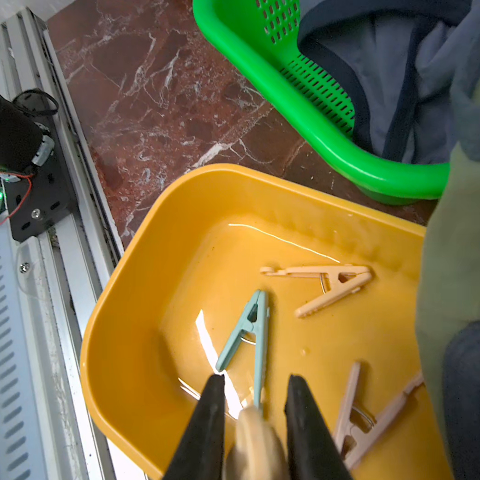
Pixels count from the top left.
Approaching the tan clothespin located at x=358, y=274 to sweep it apart from the teal clothespin located at x=256, y=313: come at it from the left or right, in camera terms?
Answer: Left.
To drag the tan clothespin located at x=358, y=274 toward the middle of the image, which side of it do you hold, right or left?
Answer: Left.
